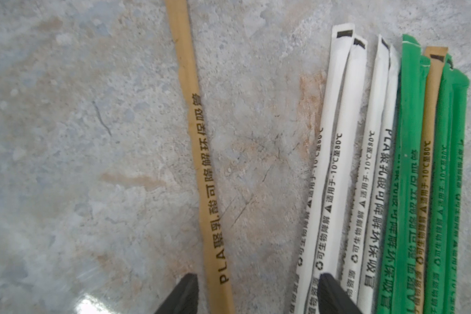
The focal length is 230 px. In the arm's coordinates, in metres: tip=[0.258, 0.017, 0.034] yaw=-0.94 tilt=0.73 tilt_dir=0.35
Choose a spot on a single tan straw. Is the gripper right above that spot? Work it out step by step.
Single tan straw: at (201, 158)
Where the gripper would land: (249, 267)
Offset right in the picture: about -0.027 m
Offset up in the picture: about 0.051 m
Picture right, in the arm's axes = (cos(yaw), sin(yaw)) = (cos(-0.94), sin(-0.94)) = (0.590, -0.808)
Picture up, in the arm's axes = (-sin(yaw), cos(yaw)) = (0.808, 0.590)
Move = offset right * picture right + offset up * picture up = -0.027 * (0.590, -0.808) + 0.051 * (0.808, 0.590) = (0.025, 0.052) m
Goal = tip + move = (0.258, 0.017) + (0.025, 0.052) = (0.283, 0.069) m
Distance to move = sqrt(0.025^2 + 0.052^2) = 0.058 m
Lined up (within 0.02 m)? 0.058 >= 0.02, so no
